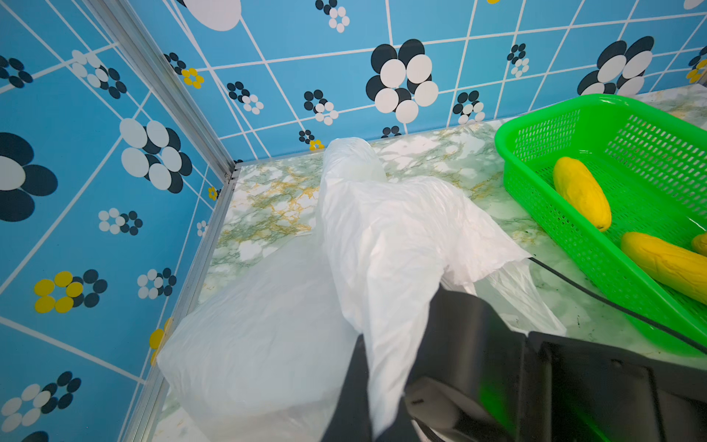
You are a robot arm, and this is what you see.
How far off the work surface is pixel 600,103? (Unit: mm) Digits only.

89

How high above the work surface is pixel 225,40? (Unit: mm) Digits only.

232

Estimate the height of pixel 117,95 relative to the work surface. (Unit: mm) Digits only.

216

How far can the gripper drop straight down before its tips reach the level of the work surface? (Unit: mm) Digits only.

263

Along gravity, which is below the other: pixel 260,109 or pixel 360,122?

pixel 360,122

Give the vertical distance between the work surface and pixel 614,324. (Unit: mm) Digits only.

0

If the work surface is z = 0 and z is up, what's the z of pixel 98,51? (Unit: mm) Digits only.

268

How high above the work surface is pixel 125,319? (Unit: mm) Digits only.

29

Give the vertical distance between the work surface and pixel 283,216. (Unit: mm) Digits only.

0

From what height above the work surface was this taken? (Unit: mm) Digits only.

367

